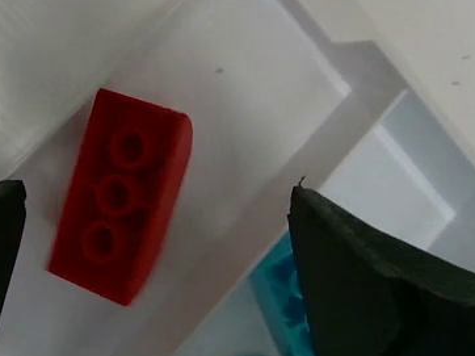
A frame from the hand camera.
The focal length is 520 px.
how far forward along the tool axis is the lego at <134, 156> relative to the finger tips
2.0 cm
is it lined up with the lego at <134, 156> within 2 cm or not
yes
